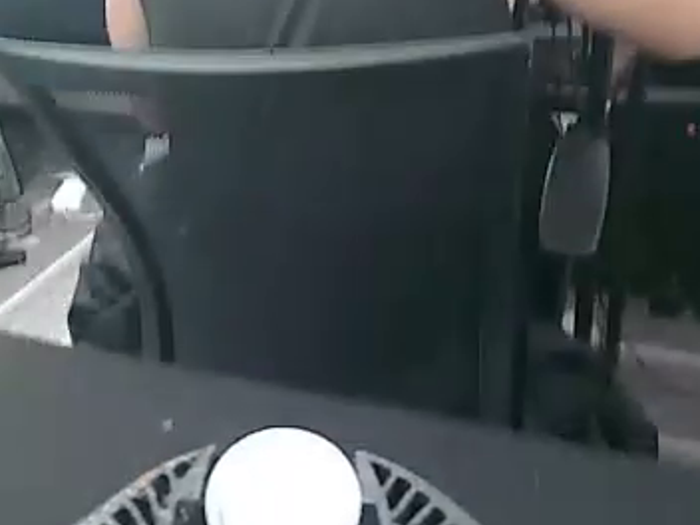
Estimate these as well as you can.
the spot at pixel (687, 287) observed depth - 1834 mm
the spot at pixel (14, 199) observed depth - 2418 mm
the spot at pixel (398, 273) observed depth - 713 mm
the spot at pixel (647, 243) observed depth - 1808 mm
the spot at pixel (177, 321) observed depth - 815 mm
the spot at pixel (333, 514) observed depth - 118 mm
